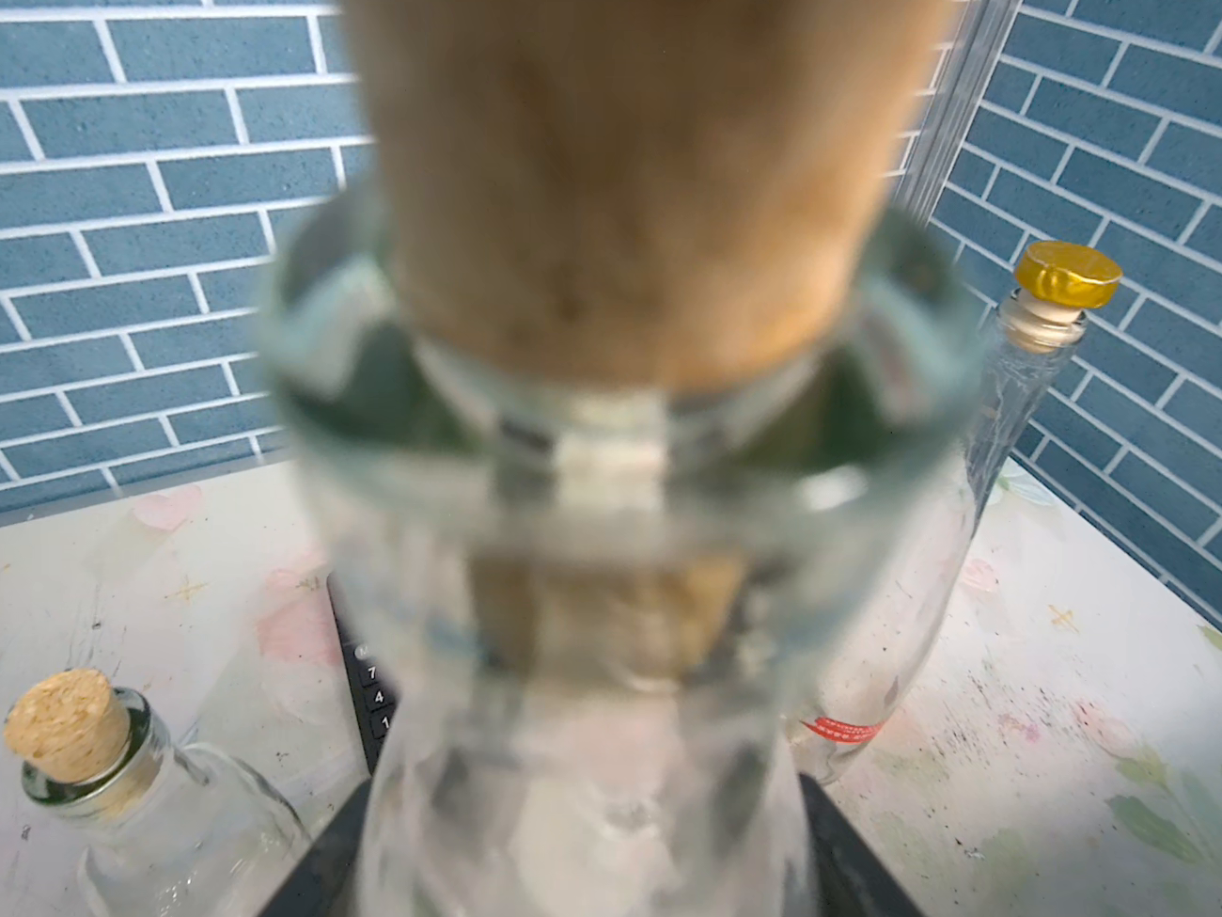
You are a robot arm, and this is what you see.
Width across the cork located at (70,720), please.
1.1 inches
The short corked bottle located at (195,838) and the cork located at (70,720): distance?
2.5 inches
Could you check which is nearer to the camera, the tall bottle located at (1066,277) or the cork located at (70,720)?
the cork
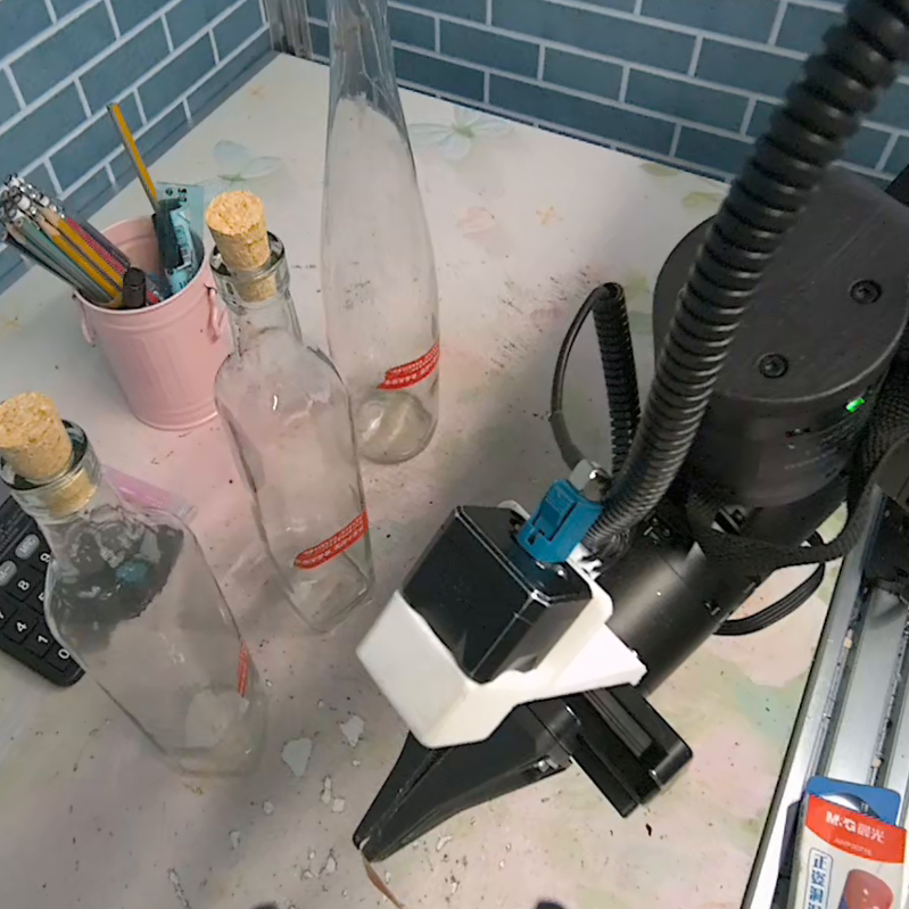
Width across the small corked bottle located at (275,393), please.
2.4 inches
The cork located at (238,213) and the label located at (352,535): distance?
7.7 inches
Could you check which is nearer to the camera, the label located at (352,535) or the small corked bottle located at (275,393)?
the small corked bottle
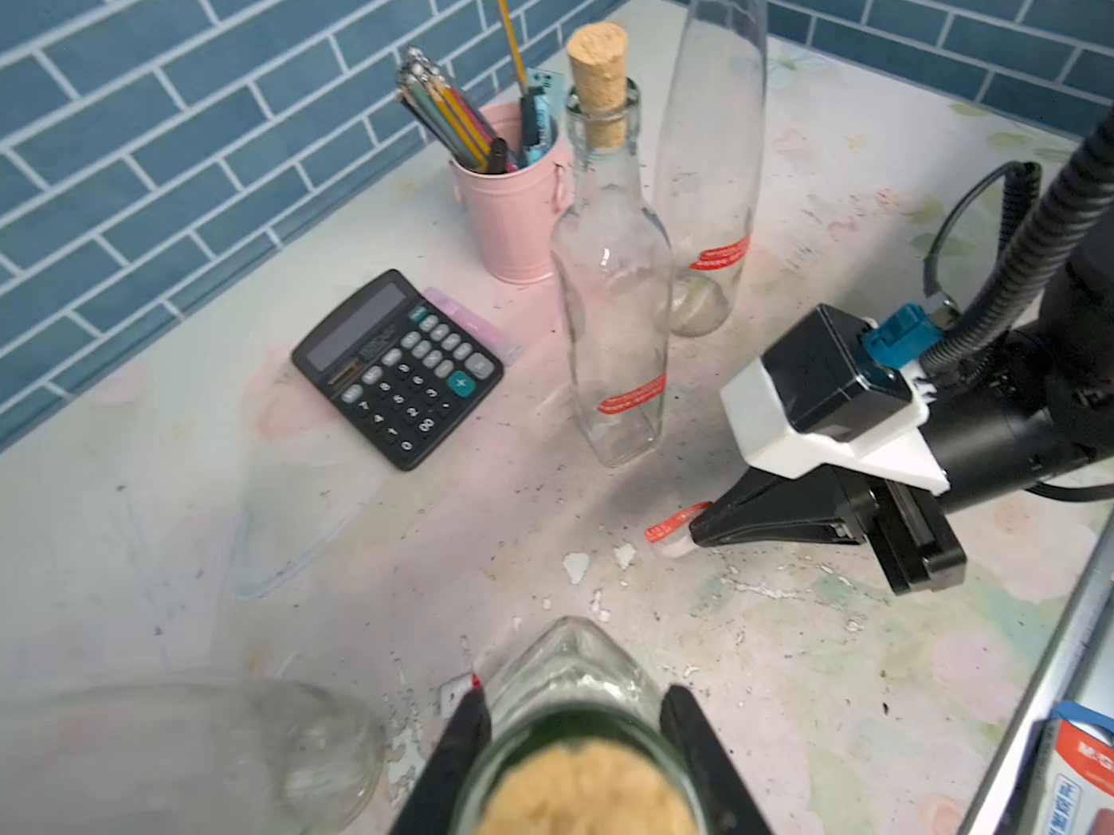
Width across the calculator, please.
5.8 inches
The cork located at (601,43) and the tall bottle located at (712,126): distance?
5.9 inches
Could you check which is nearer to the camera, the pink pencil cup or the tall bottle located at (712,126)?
the tall bottle
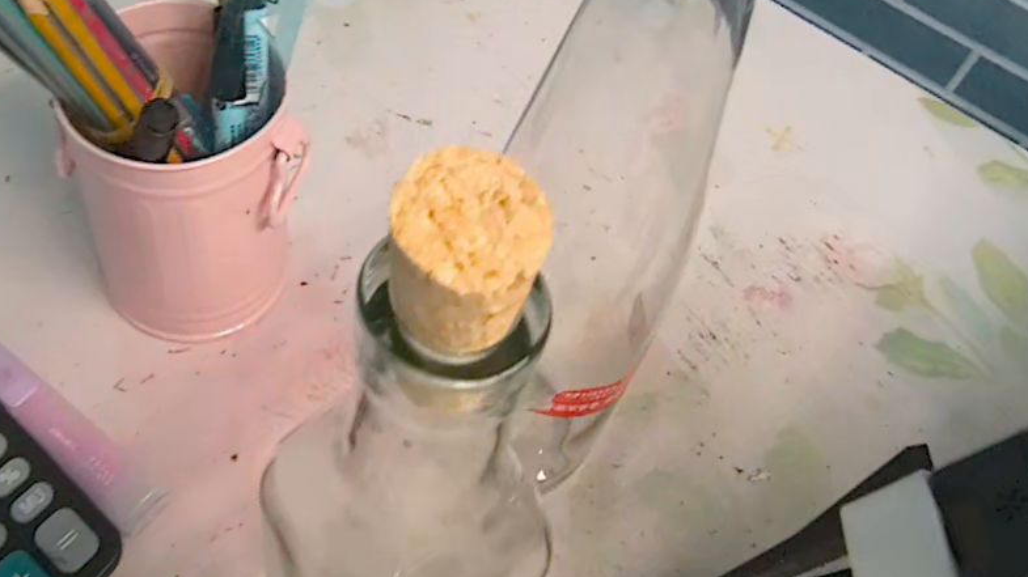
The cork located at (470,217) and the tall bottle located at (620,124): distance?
5.5 inches
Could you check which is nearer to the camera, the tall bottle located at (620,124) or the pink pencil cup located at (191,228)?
the tall bottle
